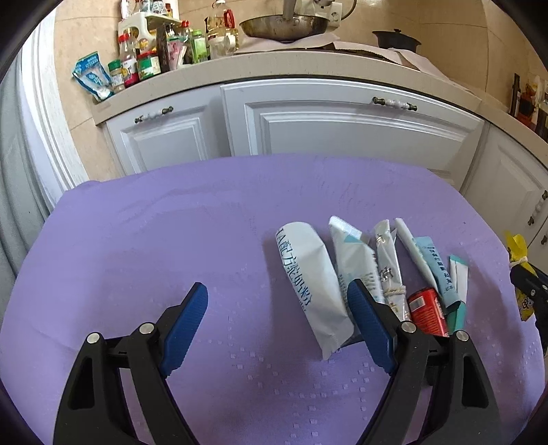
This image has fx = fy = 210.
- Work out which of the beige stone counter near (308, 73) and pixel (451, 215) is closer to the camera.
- Pixel (451, 215)
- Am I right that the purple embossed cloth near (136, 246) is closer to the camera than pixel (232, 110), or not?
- Yes
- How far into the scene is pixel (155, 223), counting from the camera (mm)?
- ~213 millimetres
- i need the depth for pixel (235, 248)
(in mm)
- ~183 millimetres
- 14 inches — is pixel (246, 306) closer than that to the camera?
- Yes
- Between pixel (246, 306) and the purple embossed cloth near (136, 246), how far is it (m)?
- ~0.140 metres
